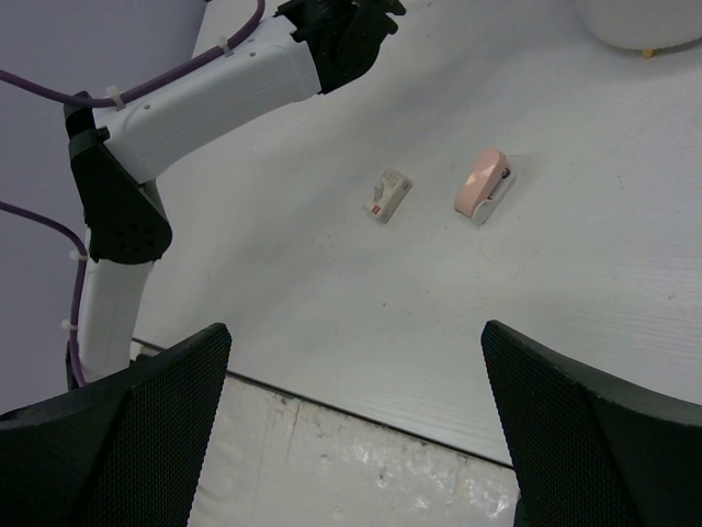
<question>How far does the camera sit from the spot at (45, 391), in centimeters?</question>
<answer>75.9 centimeters.</answer>
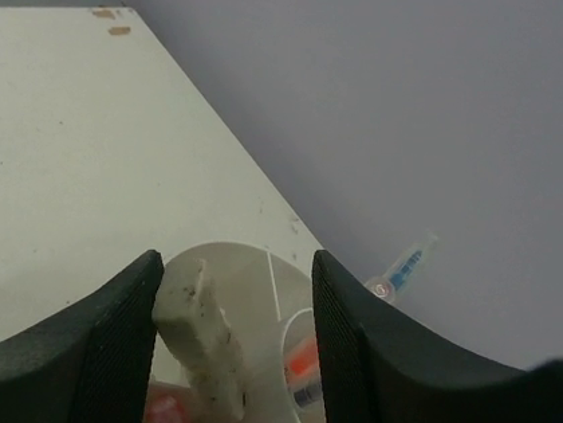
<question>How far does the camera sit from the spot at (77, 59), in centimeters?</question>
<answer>37.3 centimeters.</answer>
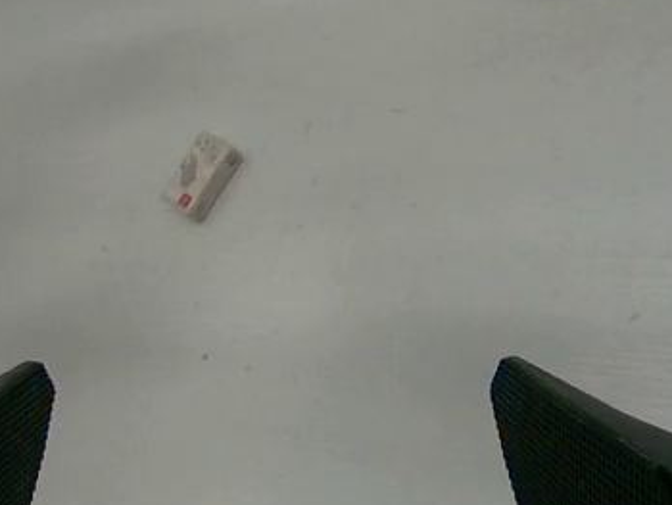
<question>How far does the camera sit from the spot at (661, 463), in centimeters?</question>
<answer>9.0 centimeters.</answer>
